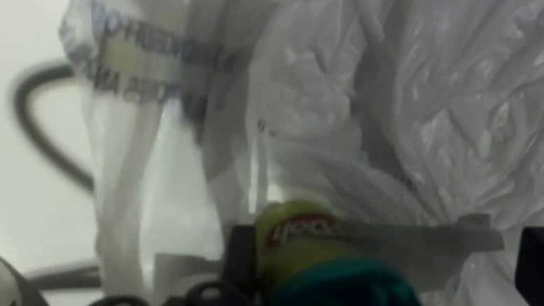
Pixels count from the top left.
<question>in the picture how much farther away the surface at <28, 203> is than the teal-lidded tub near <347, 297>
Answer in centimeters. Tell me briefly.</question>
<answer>5.5 cm farther.</answer>
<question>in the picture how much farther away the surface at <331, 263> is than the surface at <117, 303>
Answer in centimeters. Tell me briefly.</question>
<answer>3.1 cm farther.</answer>
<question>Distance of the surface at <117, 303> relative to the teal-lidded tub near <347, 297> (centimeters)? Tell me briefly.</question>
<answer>Best guess: 6.3 cm.</answer>
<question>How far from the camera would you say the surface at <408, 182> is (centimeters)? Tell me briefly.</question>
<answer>Somewhere near 18.8 cm.</answer>
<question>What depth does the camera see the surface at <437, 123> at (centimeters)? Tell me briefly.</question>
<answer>Estimated at 18.3 cm.</answer>
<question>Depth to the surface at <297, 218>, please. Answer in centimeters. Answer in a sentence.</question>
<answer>That's 17.0 cm.</answer>
